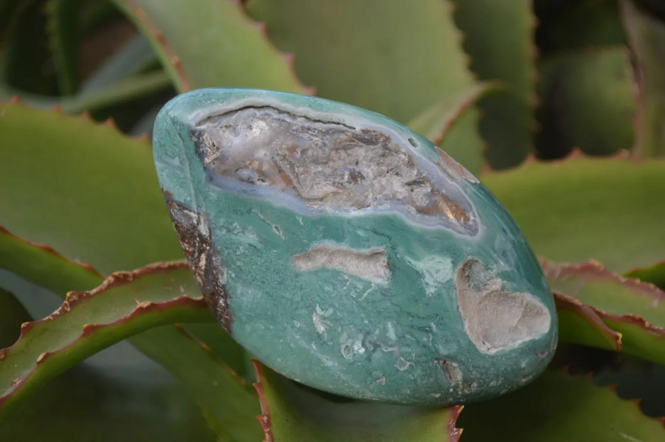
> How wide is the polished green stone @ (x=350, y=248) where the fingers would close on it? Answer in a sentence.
I'd put it at 6.2 cm.
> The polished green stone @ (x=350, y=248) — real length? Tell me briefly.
10.3 cm end to end.
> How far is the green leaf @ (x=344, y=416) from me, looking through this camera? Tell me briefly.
24.6 cm or so.
